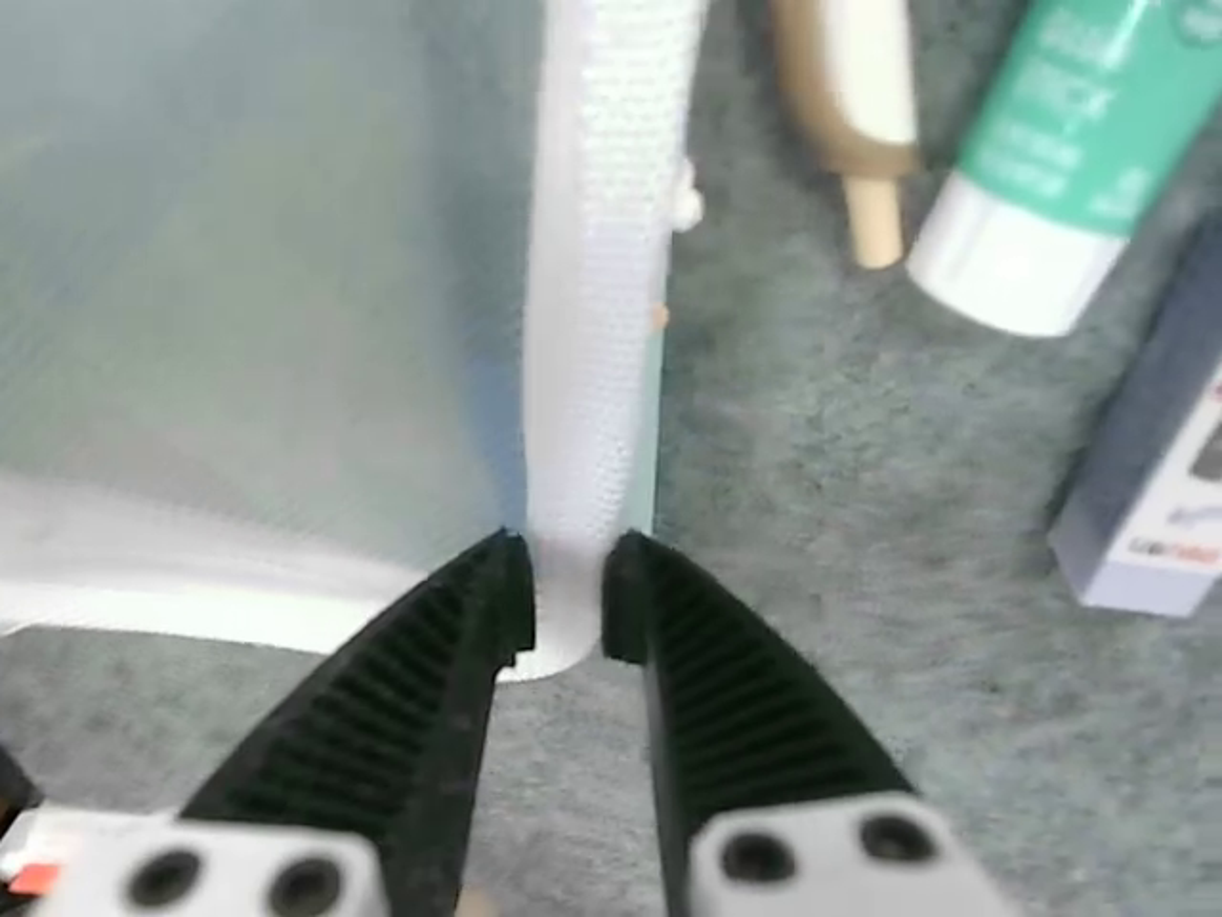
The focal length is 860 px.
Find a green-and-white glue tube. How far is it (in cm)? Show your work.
Position in the image: (1070, 134)
Edge pixels: (985, 105), (1155, 190)
Span in the image = sqrt((1155 - 985)^2 + (190 - 105)^2) = 190 px
Physical span: about 2.0 cm
Distance from the camera = focal length * physical span / span in the image = 860 * 2.0 / 190 = 9.1 cm
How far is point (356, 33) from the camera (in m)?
0.101
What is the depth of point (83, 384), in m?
0.137
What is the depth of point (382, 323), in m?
0.123
